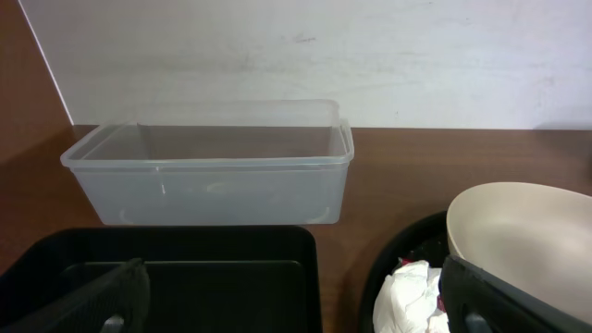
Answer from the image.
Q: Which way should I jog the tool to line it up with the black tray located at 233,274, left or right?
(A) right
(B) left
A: (B) left
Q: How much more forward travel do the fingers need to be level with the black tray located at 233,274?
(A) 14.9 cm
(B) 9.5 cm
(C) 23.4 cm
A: (A) 14.9 cm
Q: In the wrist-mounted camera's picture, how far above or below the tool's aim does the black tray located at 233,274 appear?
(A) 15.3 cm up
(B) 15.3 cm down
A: (B) 15.3 cm down
